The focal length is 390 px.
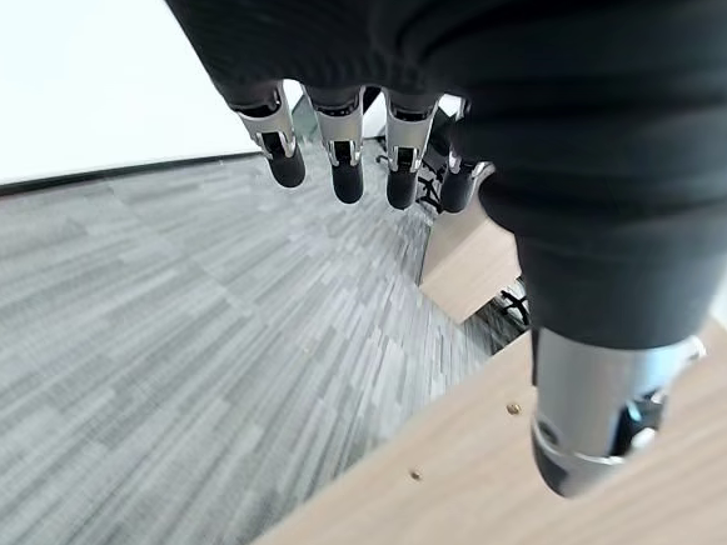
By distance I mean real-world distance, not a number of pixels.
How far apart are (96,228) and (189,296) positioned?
0.957ft

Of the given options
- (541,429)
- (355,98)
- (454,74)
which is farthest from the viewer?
(355,98)

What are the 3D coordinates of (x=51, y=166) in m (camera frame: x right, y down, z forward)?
(-0.775, -0.262, 1.012)

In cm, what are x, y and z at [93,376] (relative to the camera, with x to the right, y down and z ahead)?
(-54.0, 21.0, 78.7)

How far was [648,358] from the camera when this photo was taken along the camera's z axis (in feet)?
0.190

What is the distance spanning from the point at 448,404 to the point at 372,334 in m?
1.373

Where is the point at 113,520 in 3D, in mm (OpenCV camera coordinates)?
(-418, 416, 640)

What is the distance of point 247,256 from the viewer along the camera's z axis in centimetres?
142.0

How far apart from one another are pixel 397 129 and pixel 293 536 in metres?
0.346

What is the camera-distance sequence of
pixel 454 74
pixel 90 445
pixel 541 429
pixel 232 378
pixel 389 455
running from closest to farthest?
pixel 454 74 < pixel 541 429 < pixel 389 455 < pixel 90 445 < pixel 232 378

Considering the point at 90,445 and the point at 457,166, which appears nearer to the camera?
the point at 457,166

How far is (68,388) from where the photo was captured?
743 mm

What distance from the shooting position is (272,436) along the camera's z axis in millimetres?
953

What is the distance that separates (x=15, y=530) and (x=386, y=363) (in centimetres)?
114.1

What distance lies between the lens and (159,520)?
68.0cm

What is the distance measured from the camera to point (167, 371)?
0.899 meters

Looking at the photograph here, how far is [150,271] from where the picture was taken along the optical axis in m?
1.085

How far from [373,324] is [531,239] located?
5.377 feet

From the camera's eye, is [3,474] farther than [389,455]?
Yes

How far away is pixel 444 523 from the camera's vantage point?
10.36 inches

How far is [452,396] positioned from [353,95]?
0.193 m

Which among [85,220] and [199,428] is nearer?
[199,428]

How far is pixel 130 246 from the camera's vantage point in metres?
1.101
